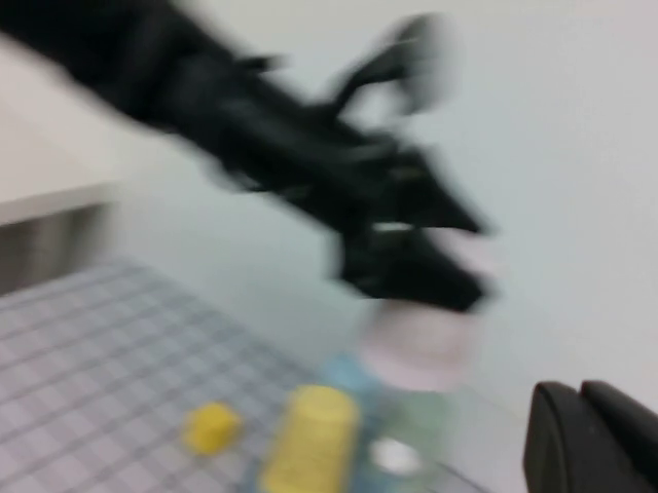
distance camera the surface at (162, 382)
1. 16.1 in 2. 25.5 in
2.
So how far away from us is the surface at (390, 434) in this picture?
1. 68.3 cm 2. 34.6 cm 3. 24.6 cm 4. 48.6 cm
4.
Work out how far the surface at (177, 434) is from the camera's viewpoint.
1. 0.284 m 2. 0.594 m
2.
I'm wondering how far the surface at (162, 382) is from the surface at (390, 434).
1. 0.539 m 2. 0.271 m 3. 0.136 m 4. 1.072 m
2.
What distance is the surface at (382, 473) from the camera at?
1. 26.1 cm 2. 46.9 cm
2.
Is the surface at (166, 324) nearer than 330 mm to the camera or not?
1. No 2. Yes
1.
